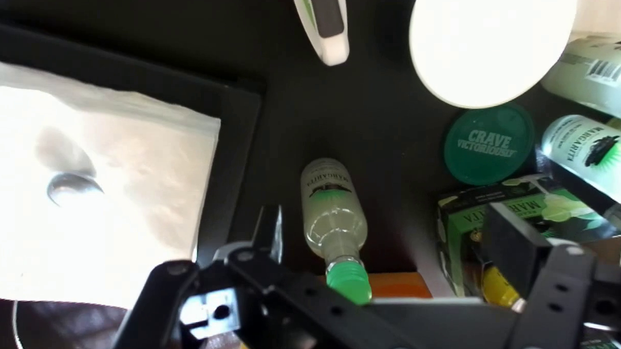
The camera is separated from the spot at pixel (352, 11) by 12.1 in.
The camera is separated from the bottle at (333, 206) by 10.9 in.
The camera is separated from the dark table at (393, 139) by 14.1 in.
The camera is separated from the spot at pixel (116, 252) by 11.5 in.
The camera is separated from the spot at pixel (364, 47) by 12.6 in.
